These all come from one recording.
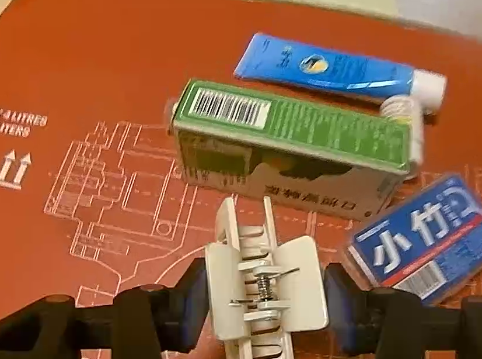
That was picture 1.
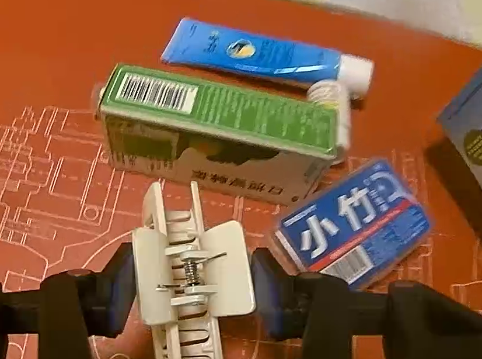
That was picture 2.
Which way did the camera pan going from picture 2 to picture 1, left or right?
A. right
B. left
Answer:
B
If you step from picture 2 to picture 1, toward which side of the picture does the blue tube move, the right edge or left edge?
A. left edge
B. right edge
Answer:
B
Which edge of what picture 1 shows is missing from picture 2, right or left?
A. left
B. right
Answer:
A
